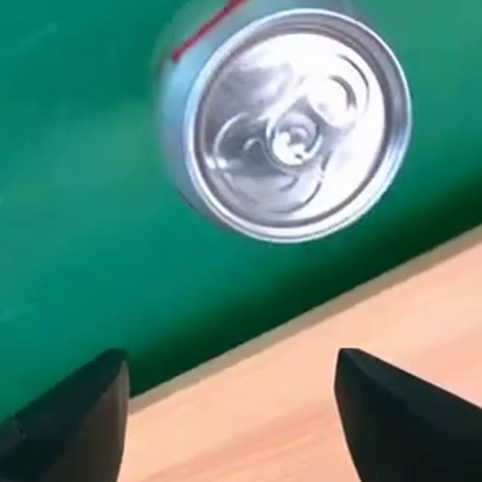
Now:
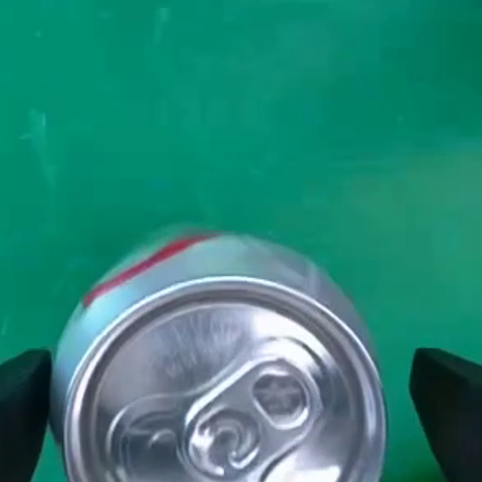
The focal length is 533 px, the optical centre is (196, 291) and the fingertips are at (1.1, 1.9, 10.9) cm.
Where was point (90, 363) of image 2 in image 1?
[198, 93]
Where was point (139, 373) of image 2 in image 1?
[231, 98]
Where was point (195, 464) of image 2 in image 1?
[278, 160]
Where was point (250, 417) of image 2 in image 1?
[313, 118]
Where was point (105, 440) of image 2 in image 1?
[213, 152]
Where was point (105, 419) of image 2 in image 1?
[211, 135]
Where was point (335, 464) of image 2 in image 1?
[377, 135]
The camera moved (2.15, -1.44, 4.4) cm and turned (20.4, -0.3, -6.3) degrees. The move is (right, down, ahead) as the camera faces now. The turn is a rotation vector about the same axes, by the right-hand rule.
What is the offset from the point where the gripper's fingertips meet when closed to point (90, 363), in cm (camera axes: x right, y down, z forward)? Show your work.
Same point in image 1: (198, 93)
Lens distortion: small
Corrected for the turn = (198, 93) rotated by (-20.4, 0.3, 6.3) degrees = (211, 292)
Shift in x = 211 - 90 = 121 px
Pixels from centre = 211 - 196 = 15 px
Depth = (focal length * move right - pixels from centre * move ahead) / shift = (533 * 2.15 - 15 * 4.4) / 121 = (1145.95 - 66) / 121 = 1079.95 / 121 = 8.9 cm
Right of the camera = (x - centre x) * depth / focal length = (90 - 196) * 8.9 / 533 = -1.8 cm
Down from the camera = (y - centre y) * depth / focal length = (363 - 291) * 8.9 / 533 = 1.2 cm
From the fingertips = (right, down, depth) - fingertips = (-1.8, 1.2, 8.9) - (1.1, 1.9, 10.9) = (-2.9, -0.7, -2.0) cm
If I closed now, would that point be between the fingertips? maybe
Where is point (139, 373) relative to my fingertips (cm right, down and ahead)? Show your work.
Same point in image 1: (231, 98)
Lens distortion: small
Corrected for the turn = (231, 98) rotated by (-20.4, 0.3, 6.3) degrees = (241, 300)
Shift in x = 241 - 139 = 102 px
Pixels from centre = 241 - 196 = 45 px
Depth = (focal length * move right - pixels from centre * move ahead) / shift = (533 * 2.15 - 45 * 4.4) / 102 = (1145.95 - 198) / 102 = 947.95 / 102 = 9.3 cm
Right of the camera = (x - centre x) * depth / focal length = (139 - 196) * 9.3 / 533 = -1.0 cm
Down from the camera = (y - centre y) * depth / focal length = (373 - 291) * 9.3 / 533 = 1.4 cm
From the fingertips = (right, down, depth) - fingertips = (-1.0, 1.4, 9.3) - (1.1, 1.9, 10.9) = (-2.1, -0.5, -1.6) cm
If I closed now, would that point be between the fingertips? maybe
